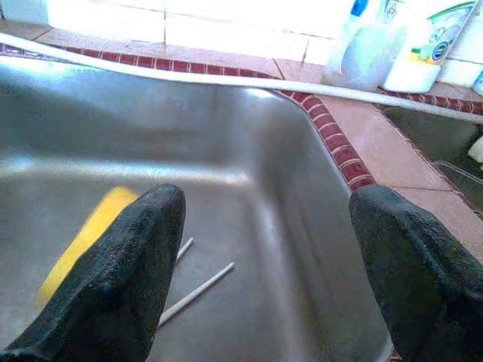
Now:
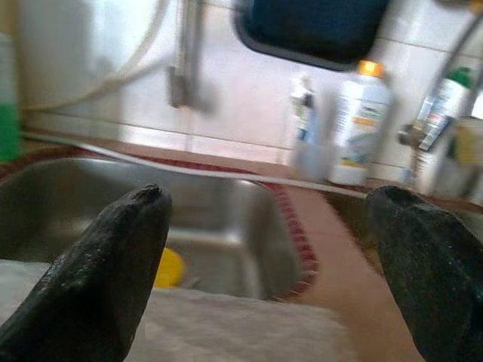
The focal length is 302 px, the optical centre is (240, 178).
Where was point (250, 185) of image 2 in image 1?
[269, 97]
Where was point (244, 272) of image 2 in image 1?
[258, 225]
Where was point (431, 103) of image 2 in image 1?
out of view
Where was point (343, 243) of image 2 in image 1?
[449, 205]
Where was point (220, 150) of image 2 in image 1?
[214, 39]
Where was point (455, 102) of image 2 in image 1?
out of view
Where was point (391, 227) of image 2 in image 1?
on the gripper
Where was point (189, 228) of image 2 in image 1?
[175, 162]
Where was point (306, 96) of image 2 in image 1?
out of view
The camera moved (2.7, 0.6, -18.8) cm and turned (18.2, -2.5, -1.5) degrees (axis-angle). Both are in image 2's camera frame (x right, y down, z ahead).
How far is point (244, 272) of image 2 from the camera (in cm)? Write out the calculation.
Match in image 1: (258, 225)
Lens distortion: small
With the camera's turn undone = (258, 225) rotated by (-18.2, 2.5, 1.5) degrees = (271, 333)
Shift in y = 333 - 272 = 61 px
Pixels from centre = 333 - 178 = 155 px
Depth = (focal length * move down - pixels from centre * move ahead) / shift = (302 * 0.6 - 155 * (-18.8)) / 61 = (181.2 - (-2914)) / 61 = 3095.2 / 61 = 50.7 cm
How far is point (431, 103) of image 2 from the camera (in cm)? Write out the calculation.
Match in image 1: out of view, so can't triangulate
Depth ~ 58.8 cm
